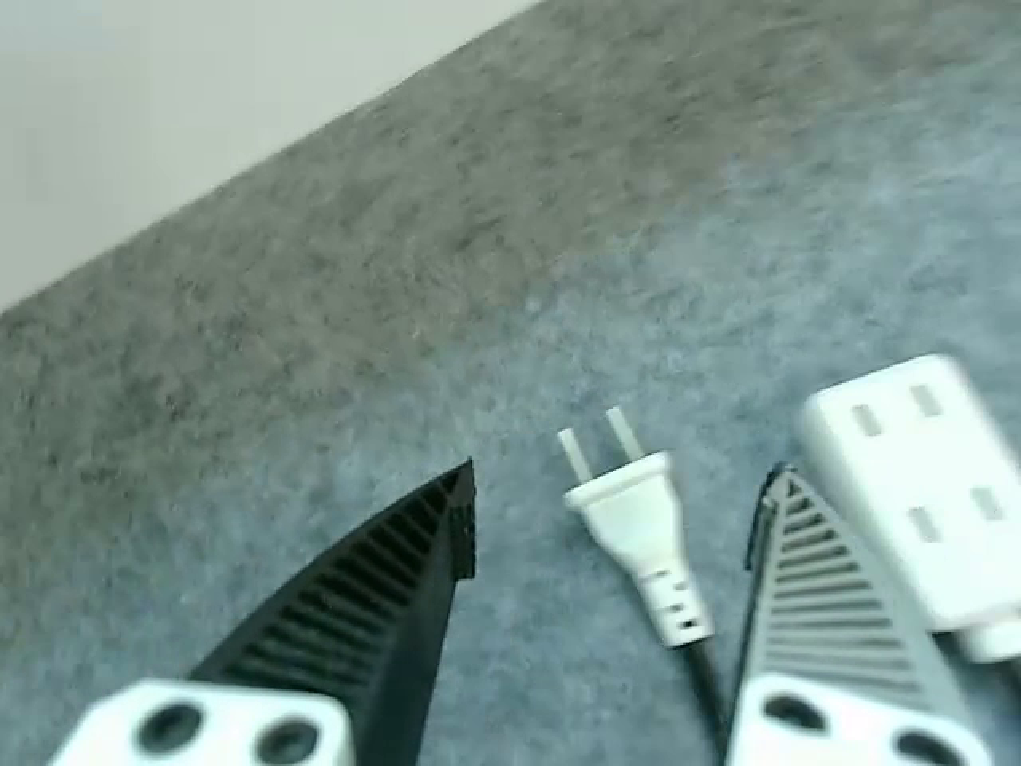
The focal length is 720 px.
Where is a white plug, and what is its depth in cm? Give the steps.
Position in the image: (637, 519)
Opposite edges: (595, 540), (682, 518)
Apparent span = sqrt((682 - 595)^2 + (540 - 518)^2) = 90 px
Real span ≈ 2.0 cm
Distance from the camera = focal length * real span / apparent span = 720 * 2.0 / 90 = 16.0 cm
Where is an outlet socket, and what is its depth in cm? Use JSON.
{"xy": [935, 479], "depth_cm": 13.8}
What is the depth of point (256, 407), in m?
0.203
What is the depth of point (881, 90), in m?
0.192
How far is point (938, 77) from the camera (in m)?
0.189
